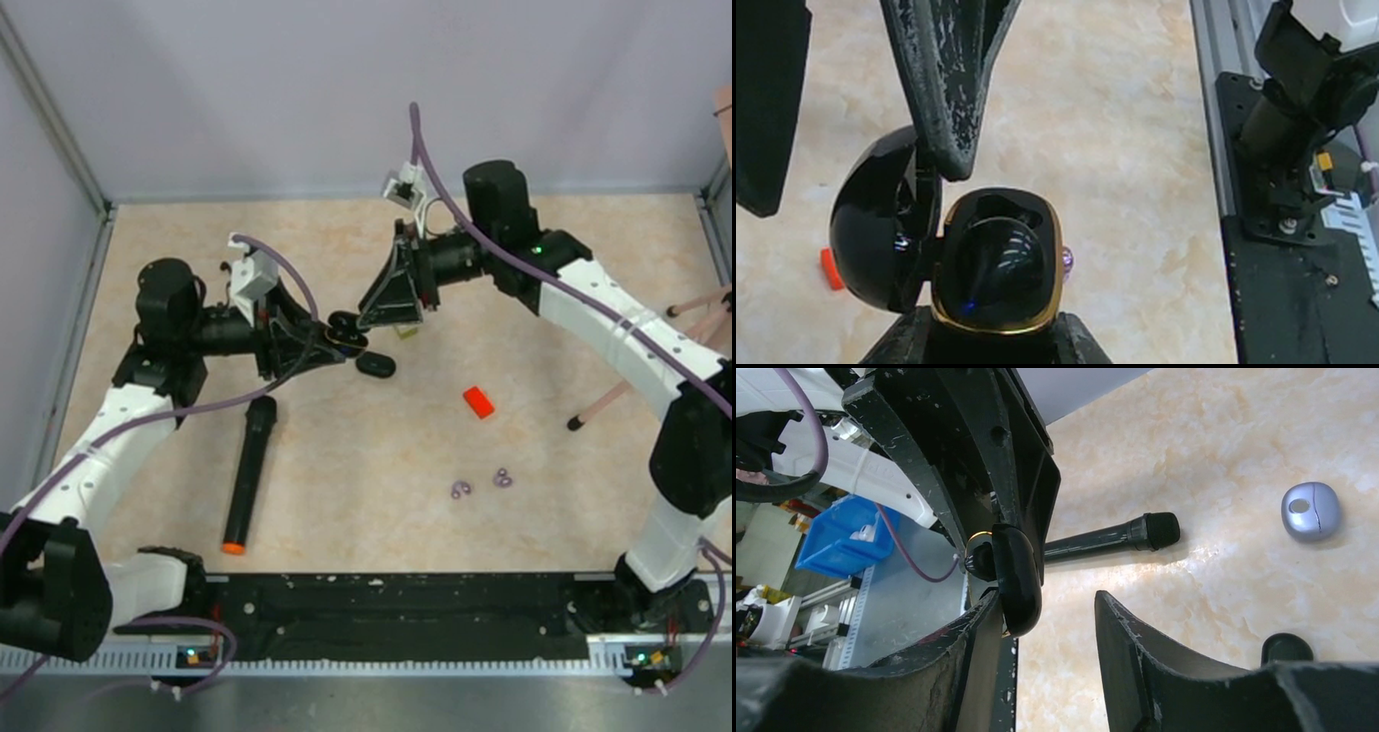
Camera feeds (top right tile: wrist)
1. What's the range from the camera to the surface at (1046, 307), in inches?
Around 4.8 in.
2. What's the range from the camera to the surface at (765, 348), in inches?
Around 15.6 in.
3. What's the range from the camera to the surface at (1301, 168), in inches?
Around 23.6 in.
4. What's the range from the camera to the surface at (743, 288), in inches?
Around 16.5 in.
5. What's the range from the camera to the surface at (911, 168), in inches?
Around 5.2 in.
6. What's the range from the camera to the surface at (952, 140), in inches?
Around 5.2 in.
